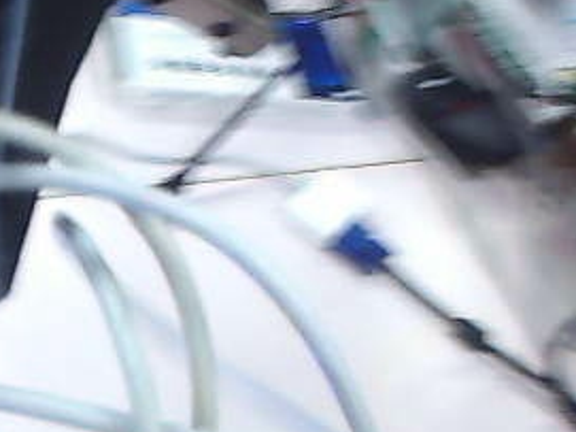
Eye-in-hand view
camera range to the point at [421, 375] (metres): 0.636
range delta the point at [194, 90] minus the point at [179, 405] (metres): 0.145
depth reading for the point at [445, 94] (metres): 0.787
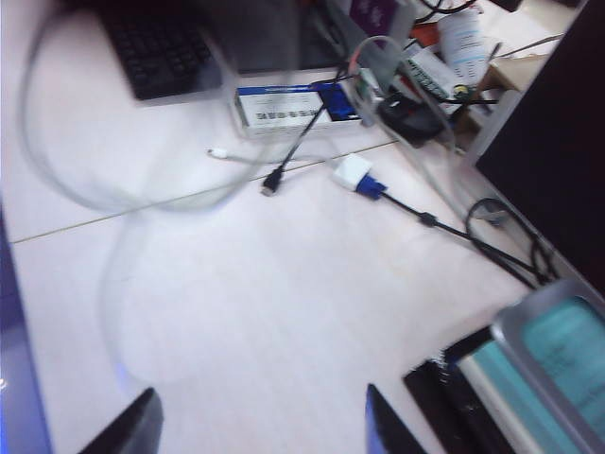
camera range to the table at [284, 311] (metres): 0.492
range delta the point at [325, 141] minus the point at [545, 375] (metres): 0.295
depth reading for the point at [229, 372] (metres): 0.440
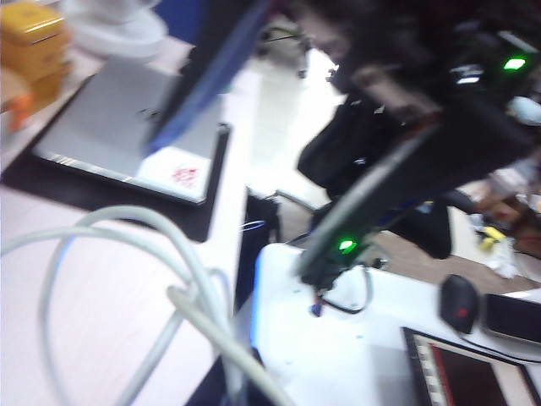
camera range to the point at [435, 164] (metres): 0.143
range delta the point at [438, 307] minus the point at [459, 52] (metres): 0.478
depth reading for the point at [91, 276] (metres): 0.443
